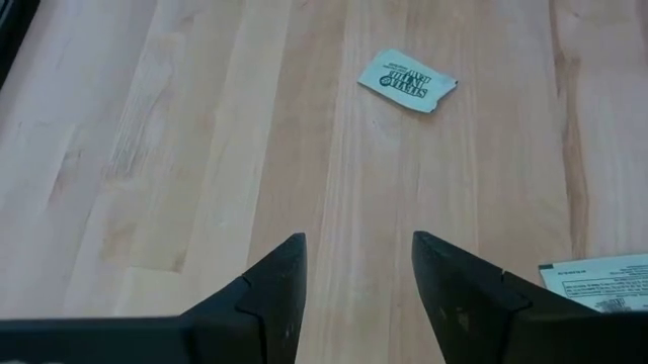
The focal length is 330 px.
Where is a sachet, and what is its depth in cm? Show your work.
Location: (407, 82)
Edge pixels: (369, 62), (441, 99)
Size in the image = sqrt((441 - 369)^2 + (99 - 62)^2) = 81 px
Actual size ≈ 5.8 cm
Depth = focal length * actual size / size in the image = 330 * 5.8 / 81 = 23.6 cm
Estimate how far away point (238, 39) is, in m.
0.28
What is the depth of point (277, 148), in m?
0.23
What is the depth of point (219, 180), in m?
0.24
